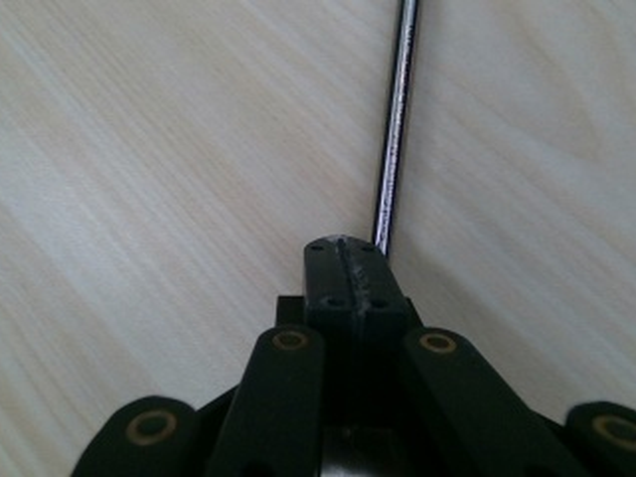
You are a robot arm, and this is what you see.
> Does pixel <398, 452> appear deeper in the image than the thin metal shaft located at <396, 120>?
nope
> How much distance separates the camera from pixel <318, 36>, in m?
roughly 0.12 metres
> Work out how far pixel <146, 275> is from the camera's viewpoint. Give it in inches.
roughly 5 inches
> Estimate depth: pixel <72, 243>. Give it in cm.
roughly 12 centimetres
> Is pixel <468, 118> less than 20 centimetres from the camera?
yep
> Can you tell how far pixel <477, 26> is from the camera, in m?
roughly 0.12 metres
